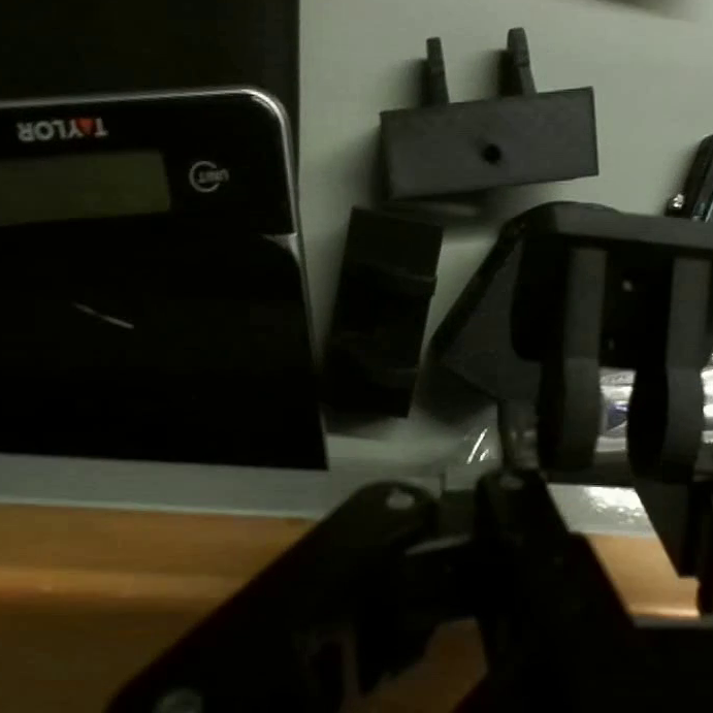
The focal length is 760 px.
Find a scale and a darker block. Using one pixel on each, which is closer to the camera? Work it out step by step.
Scale: pixel (67, 161), depth ≈ 25.4 cm
Darker block: pixel (385, 311), depth ≈ 28.1 cm
Compare the depths: 25.4 < 28.1
Closer: scale
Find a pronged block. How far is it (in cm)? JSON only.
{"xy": [492, 140], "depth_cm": 26.5}
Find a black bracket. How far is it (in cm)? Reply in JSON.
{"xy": [628, 232], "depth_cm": 13.5}
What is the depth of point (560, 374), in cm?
13.4
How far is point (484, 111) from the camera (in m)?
0.263
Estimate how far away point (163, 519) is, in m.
0.193
